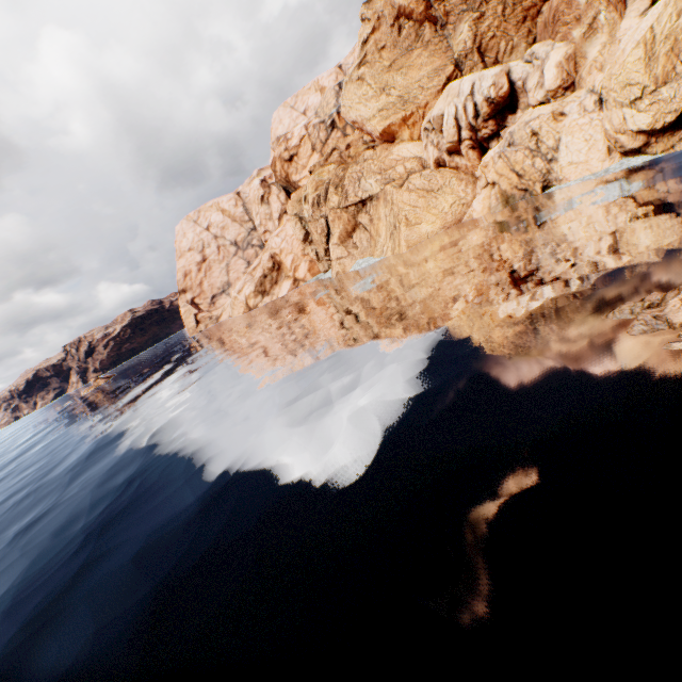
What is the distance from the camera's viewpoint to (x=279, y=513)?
32.3 feet

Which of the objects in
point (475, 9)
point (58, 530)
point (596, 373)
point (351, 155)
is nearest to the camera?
point (596, 373)

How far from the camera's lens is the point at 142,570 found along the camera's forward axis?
1058cm

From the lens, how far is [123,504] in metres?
15.6

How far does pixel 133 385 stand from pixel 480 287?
5315 cm

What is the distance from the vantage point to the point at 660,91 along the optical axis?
70.5 feet

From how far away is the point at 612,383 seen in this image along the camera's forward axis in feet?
26.8

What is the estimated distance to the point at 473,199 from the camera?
39781 mm

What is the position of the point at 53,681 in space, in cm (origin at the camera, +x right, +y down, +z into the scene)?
(-705, 835, 837)

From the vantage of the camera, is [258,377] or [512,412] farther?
[258,377]

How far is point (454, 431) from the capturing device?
30.7 ft

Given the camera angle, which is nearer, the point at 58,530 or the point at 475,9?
the point at 58,530

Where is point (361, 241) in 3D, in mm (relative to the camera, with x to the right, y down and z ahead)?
(2976, -14272, 48844)

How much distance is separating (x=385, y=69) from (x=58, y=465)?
190ft

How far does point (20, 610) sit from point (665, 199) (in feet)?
104

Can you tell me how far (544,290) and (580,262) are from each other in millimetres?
2425

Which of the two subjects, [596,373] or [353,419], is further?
[353,419]

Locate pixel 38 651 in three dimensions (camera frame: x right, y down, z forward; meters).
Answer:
(-8.51, 8.75, 9.60)

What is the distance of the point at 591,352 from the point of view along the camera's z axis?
9469 millimetres

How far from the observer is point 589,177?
27.6m

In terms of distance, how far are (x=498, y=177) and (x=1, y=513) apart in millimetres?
50107

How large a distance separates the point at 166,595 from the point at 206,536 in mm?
1684

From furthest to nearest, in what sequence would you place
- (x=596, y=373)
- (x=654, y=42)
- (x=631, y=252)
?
1. (x=654, y=42)
2. (x=631, y=252)
3. (x=596, y=373)
